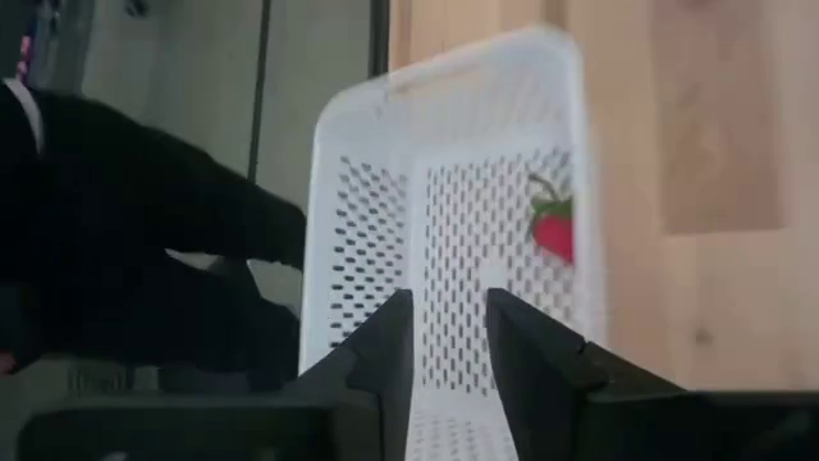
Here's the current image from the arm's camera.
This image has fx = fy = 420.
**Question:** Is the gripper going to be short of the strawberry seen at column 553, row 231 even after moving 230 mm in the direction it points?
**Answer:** no

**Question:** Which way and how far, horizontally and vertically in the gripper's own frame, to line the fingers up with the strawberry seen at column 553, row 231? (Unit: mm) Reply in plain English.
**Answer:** Move 69 mm right and 25 mm down.

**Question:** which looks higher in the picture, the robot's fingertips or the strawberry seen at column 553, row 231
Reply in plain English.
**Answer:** In the picture, the strawberry seen at column 553, row 231 appears higher than the robot's fingertips.

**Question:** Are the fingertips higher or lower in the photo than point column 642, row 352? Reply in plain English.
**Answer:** In the photo, the fingertips appear higher than point column 642, row 352.

